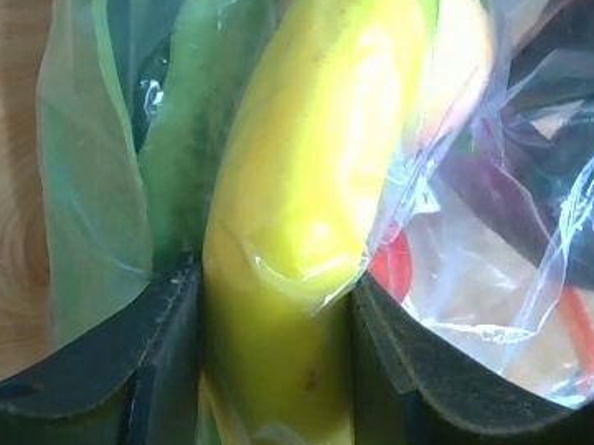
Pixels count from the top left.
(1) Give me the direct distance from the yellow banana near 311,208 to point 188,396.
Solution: about 4.1 cm
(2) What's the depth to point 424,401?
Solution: about 7.3 cm
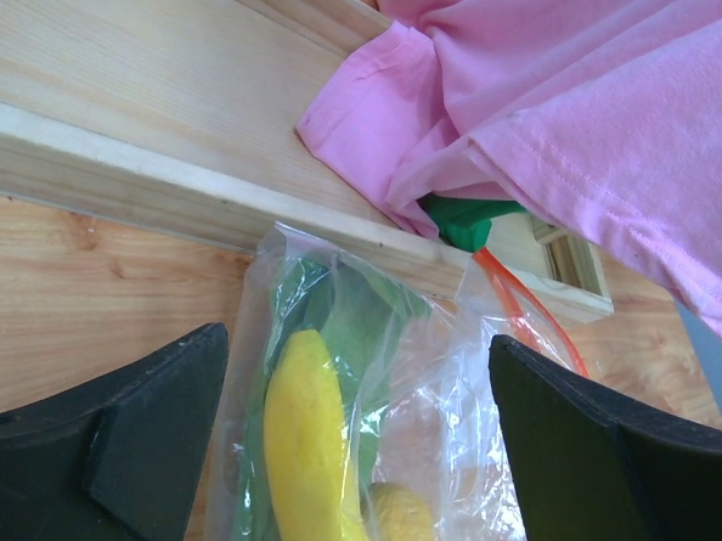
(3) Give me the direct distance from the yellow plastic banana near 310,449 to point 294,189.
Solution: about 20.6 cm
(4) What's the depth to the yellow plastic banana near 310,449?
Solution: about 18.3 cm
